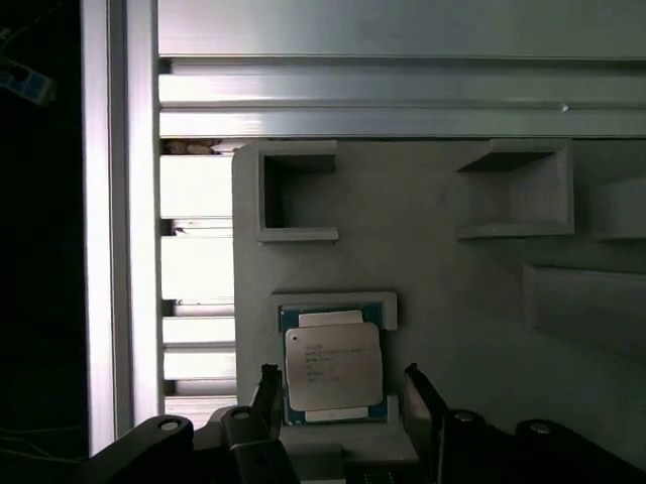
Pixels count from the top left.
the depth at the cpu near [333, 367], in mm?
177 mm.
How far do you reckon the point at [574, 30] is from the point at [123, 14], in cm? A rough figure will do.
23 cm.
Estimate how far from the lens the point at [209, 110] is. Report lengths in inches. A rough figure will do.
8 in.
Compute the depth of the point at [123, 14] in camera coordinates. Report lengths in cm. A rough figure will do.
20 cm.
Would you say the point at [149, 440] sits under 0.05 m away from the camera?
No.
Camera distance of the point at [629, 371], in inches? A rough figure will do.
8 in.
